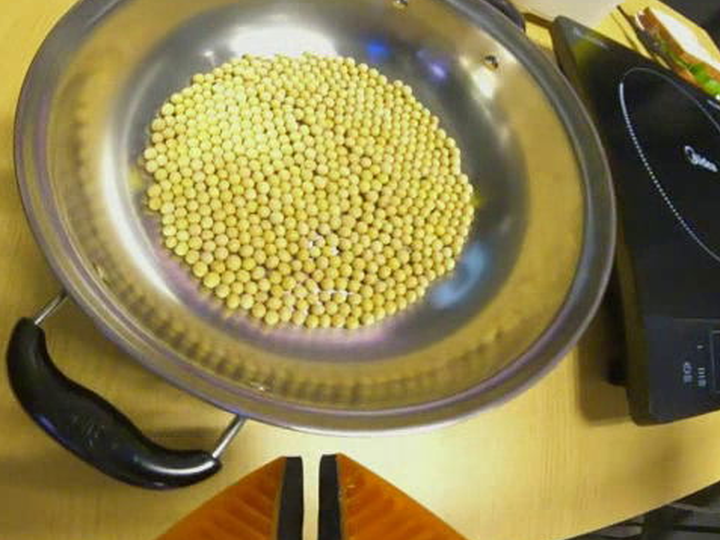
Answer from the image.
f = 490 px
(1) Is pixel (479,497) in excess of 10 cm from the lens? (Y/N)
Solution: Y
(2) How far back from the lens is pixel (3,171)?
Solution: 19.8 cm
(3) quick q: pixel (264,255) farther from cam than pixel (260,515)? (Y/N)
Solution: Y
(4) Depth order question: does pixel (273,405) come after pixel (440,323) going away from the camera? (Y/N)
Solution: N
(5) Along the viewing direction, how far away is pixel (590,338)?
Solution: 29.2 cm
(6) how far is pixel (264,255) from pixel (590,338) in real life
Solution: 21.6 cm
